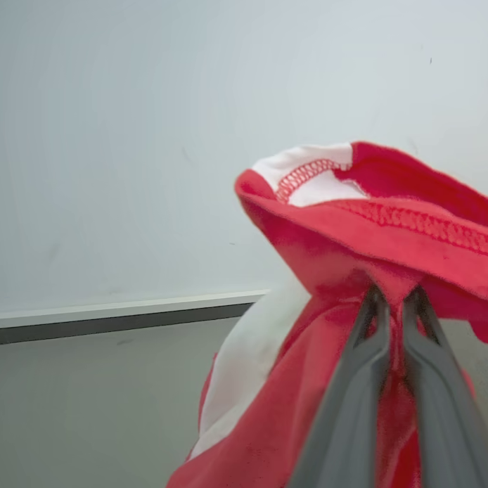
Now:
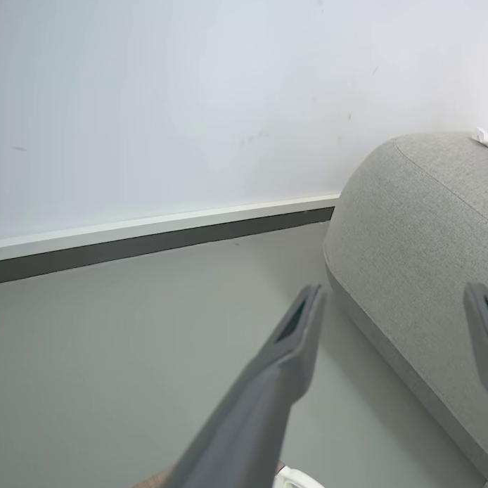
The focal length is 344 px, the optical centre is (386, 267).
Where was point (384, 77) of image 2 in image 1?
hidden
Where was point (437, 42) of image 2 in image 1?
out of view
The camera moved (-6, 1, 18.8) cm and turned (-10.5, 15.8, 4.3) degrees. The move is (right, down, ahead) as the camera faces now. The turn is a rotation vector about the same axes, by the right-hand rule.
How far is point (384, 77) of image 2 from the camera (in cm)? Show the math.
In image 1: hidden, so can't triangulate
Depth by eye ≈ 66.4 cm
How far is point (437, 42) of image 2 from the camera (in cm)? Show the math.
In image 1: out of view, so can't triangulate
Depth by eye ≈ 69.1 cm
